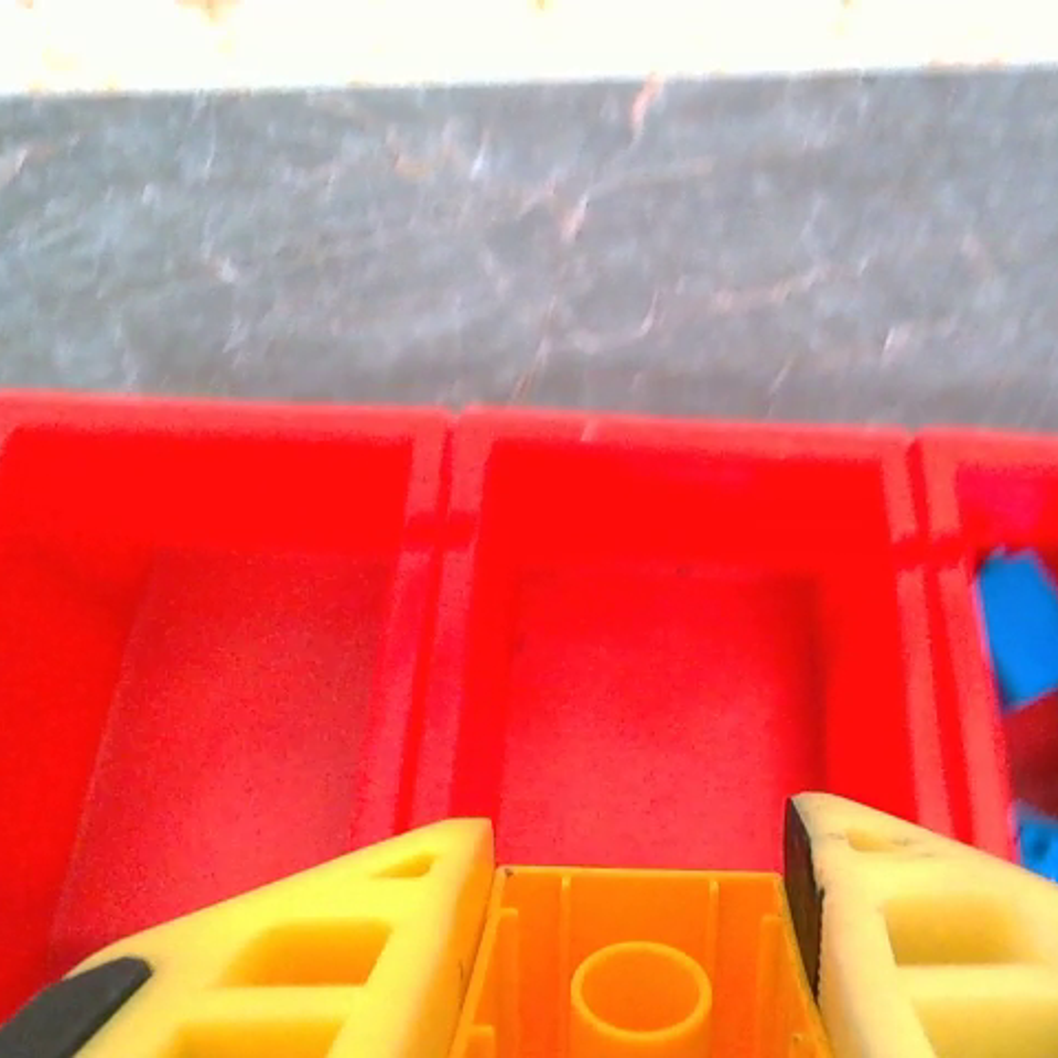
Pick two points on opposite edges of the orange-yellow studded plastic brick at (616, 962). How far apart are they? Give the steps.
Physical span ≈ 2.3 cm
Endpoints: (477, 962), (799, 962)
Apparent span = 799 − 477 = 322 px
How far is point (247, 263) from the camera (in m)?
0.338
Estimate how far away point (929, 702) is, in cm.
20.0
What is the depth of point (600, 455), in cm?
22.5
